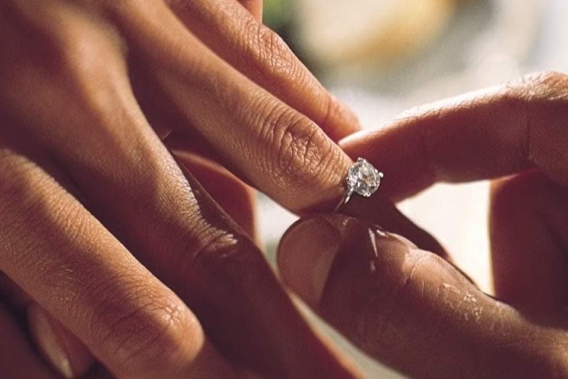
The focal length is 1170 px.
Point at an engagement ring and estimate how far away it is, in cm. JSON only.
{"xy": [361, 180], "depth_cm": 27.3}
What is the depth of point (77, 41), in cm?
27.9
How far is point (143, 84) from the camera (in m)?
0.283
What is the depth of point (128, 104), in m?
0.275
